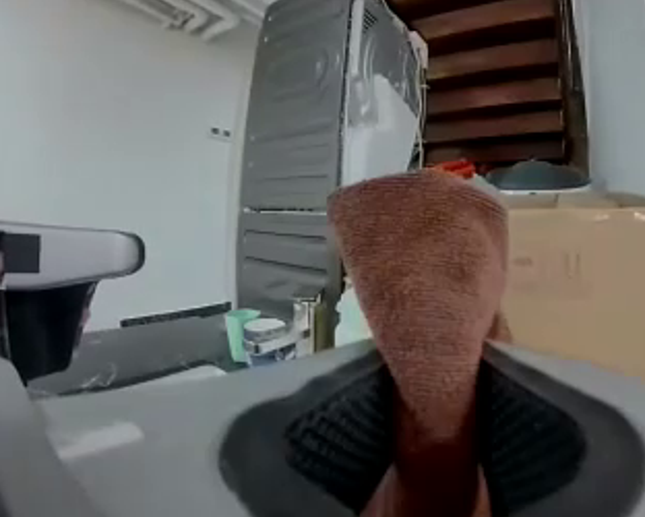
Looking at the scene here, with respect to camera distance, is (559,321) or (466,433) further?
(559,321)

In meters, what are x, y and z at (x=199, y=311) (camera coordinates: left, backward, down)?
(1.024, -2.748, 0.448)

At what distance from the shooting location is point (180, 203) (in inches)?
99.46

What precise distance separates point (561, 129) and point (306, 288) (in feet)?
6.511

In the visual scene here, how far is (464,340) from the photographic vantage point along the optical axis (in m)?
0.088

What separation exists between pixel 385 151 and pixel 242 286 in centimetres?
72.2

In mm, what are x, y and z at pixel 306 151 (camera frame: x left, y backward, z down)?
(59, -962, -327)

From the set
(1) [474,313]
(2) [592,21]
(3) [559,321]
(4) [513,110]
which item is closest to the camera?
(1) [474,313]

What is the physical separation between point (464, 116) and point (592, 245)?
2.164m

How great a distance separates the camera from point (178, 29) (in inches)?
85.18

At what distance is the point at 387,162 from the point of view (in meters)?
0.960

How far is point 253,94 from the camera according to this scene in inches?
44.63

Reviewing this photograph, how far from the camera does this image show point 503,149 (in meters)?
2.038

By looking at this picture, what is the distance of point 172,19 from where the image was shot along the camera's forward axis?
201.8 cm

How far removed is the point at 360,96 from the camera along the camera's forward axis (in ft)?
2.976

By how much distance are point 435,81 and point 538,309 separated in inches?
78.27

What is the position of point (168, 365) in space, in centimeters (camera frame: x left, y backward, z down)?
(32.2, -67.1, 22.3)

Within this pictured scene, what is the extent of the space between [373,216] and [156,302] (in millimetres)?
2741

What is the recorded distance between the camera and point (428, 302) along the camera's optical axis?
88mm

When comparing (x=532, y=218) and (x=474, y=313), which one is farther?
(x=532, y=218)

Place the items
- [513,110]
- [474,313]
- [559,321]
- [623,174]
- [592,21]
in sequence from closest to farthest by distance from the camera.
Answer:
[474,313], [559,321], [623,174], [592,21], [513,110]

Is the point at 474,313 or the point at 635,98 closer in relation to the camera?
the point at 474,313

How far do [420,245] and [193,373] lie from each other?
66.3 centimetres
